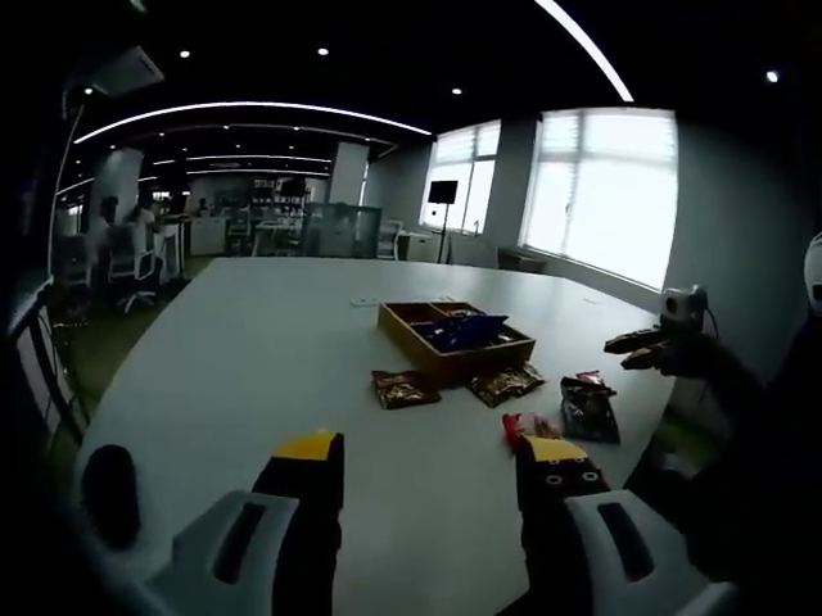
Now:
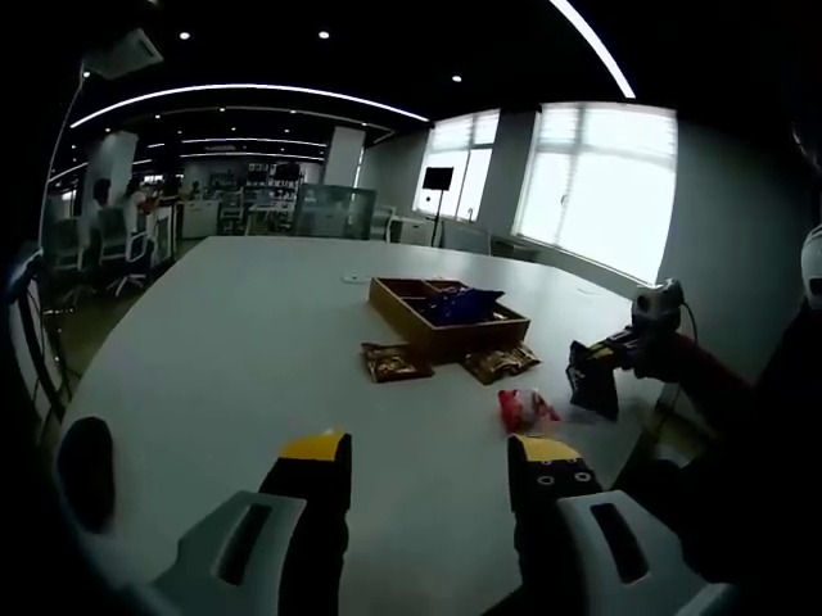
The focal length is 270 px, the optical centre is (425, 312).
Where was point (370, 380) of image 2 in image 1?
[380, 407]
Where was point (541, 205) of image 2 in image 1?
[546, 215]
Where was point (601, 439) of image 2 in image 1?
[603, 457]
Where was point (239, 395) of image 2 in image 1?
[257, 424]
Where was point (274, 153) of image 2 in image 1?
[279, 169]
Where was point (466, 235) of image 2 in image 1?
[473, 248]
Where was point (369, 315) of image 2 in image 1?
[378, 340]
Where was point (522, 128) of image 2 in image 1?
[523, 138]
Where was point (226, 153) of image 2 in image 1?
[232, 170]
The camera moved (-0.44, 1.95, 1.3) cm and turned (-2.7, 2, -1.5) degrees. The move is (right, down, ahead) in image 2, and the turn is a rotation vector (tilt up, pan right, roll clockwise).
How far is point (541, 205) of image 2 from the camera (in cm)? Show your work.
In image 1: (546, 215)
Lens distortion: too large to triangulate
Depth ≈ 258.7 cm
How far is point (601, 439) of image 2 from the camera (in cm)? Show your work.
In image 1: (603, 457)
Lens distortion: too large to triangulate
Depth ≈ 23.3 cm
